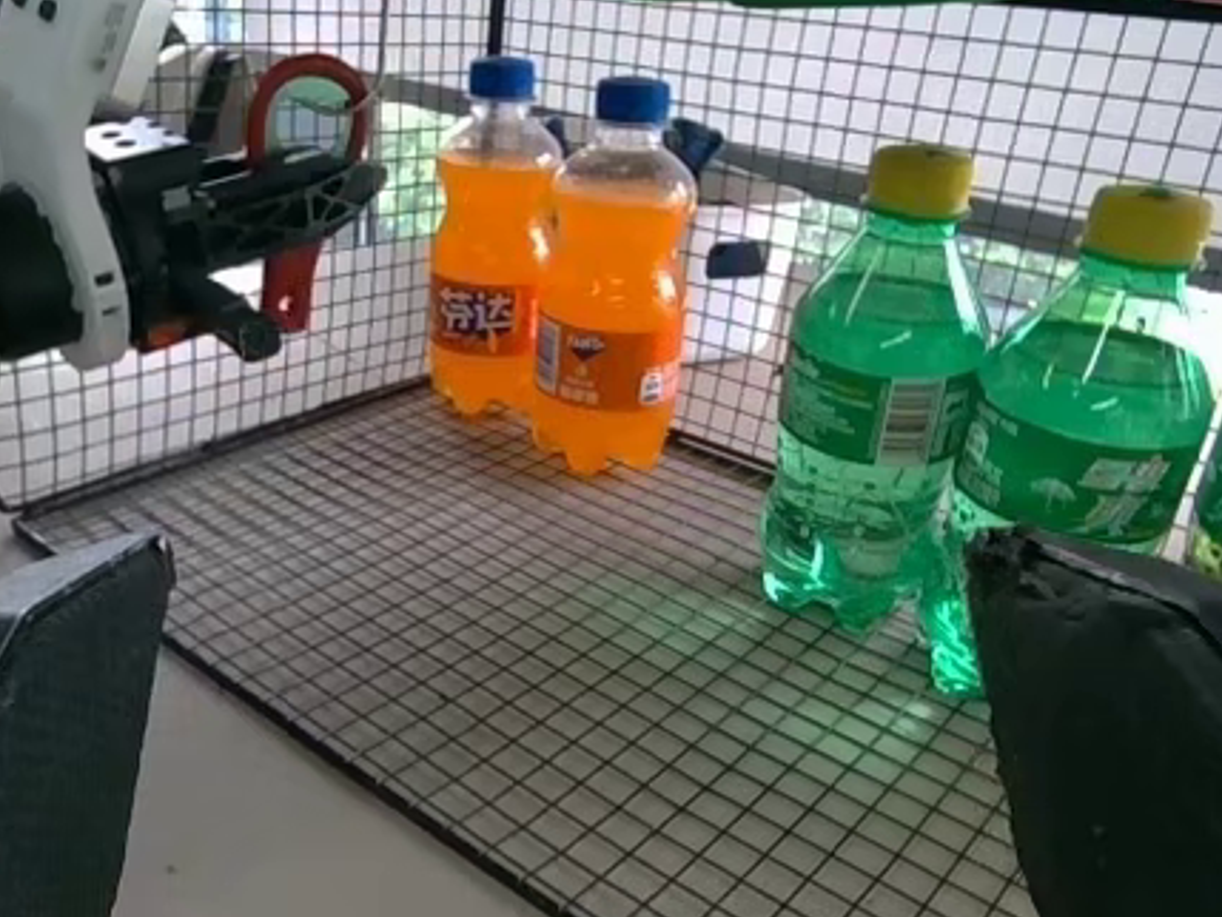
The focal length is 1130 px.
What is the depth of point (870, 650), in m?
0.362
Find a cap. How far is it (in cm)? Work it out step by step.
Pixel: (915, 180)
Edges: (871, 173), (969, 189)
Apparent span = √((969 − 871)² + (189 − 173)²) = 99 px
Actual span ≈ 2.7 cm
Depth = focal length × actual span ÷ apparent span = 1130 × 2.7 ÷ 99 = 30.8 cm
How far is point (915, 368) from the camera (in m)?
0.327
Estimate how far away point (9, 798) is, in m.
0.069
